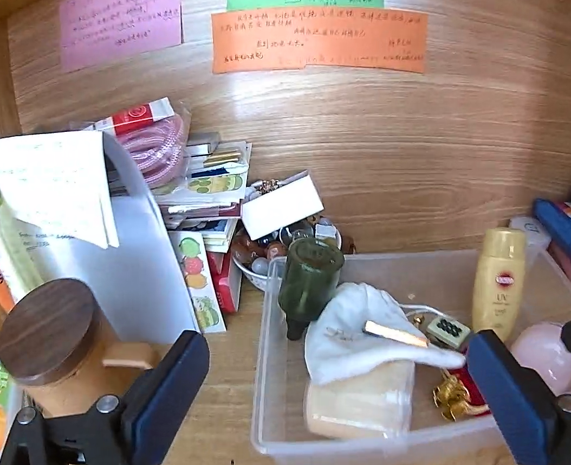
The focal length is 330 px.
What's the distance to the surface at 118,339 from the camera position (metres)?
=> 0.205 metres
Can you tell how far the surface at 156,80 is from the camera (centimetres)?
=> 29.5 centimetres
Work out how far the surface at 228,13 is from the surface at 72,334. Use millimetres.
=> 288 millimetres
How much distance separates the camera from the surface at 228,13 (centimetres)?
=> 26.2 centimetres
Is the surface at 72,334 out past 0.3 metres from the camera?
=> No
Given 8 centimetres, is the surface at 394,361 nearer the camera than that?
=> No
